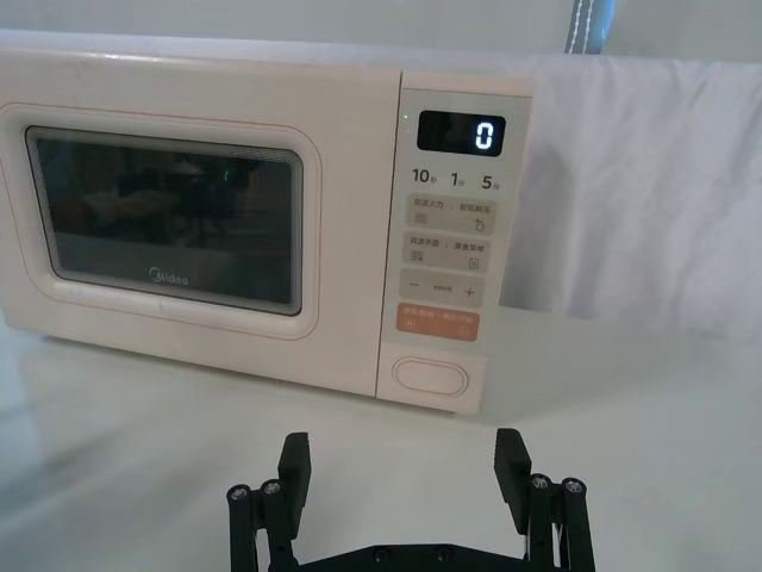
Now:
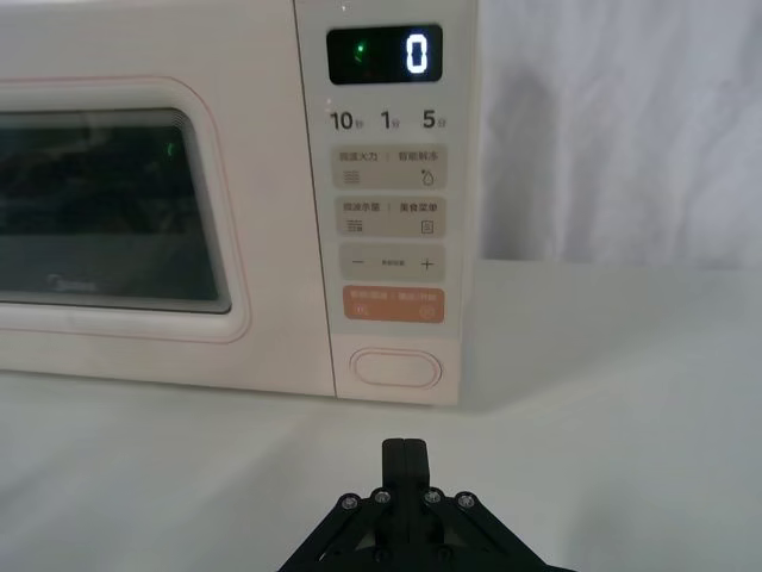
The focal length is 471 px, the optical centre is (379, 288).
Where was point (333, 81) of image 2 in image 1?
[419, 147]
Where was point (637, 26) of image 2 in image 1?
[647, 125]
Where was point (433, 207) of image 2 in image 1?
[481, 249]
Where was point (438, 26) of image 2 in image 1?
[503, 119]
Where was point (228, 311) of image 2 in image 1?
[297, 314]
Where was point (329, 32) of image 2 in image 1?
[422, 112]
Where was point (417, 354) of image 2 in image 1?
[450, 366]
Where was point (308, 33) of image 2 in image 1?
[406, 112]
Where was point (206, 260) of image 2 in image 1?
[289, 270]
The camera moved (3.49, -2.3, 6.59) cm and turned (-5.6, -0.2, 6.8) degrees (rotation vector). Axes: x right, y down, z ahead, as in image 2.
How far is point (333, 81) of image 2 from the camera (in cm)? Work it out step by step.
Match in image 1: (419, 147)
Lens distortion: small
With the camera's turn undone = (419, 147) rotated by (5.6, 0.2, -6.8) degrees = (402, 91)
Parallax in x = 402 - 333 = 69 px
Pixels from centre = 402 - 379 = 23 px
Depth = (focal length * move right - pixels from centre * move ahead) / parallax = (471 * 3.49 - 23 * 6.59) / 69 = (1643.79 - 151.57) / 69 = 1492.22 / 69 = 21.6 cm
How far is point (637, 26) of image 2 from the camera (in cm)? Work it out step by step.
Match in image 1: (647, 125)
Lens distortion: small
With the camera's turn undone = (647, 125) rotated by (5.6, 0.2, -6.8) degrees = (636, 38)
Parallax in y = 38 - 26 = 12 px
Pixels from centre = 38 - 288 = -250 px
Depth = (focal length * move down - pixels from centre * move ahead) / parallax = (471 * (-2.3) - (-250) * 6.59) / 12 = (-1083.3 - (-1647.5)) / 12 = 564.2 / 12 = 47.0 cm
